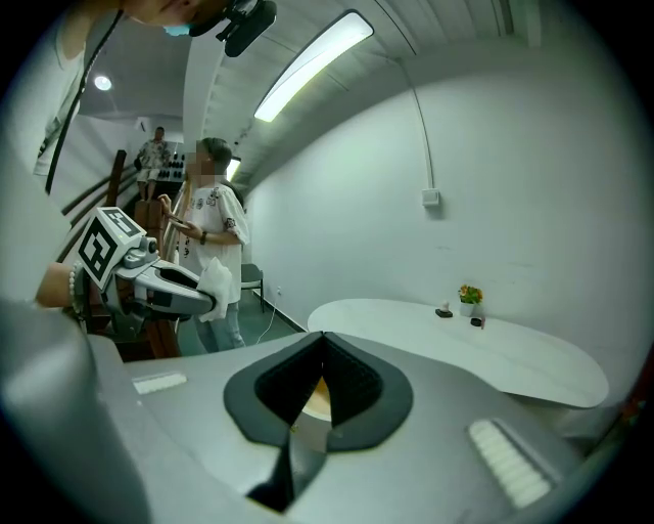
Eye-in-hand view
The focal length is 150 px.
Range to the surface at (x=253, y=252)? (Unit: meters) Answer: about 2.874 meters
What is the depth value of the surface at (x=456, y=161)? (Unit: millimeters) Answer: about 559 millimeters
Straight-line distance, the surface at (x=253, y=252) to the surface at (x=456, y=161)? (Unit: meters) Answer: about 3.125 meters
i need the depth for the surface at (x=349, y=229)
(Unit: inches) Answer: about 43.7 inches
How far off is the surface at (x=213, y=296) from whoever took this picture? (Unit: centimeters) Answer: about 18.2 centimeters
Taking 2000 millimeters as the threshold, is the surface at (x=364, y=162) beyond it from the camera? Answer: no
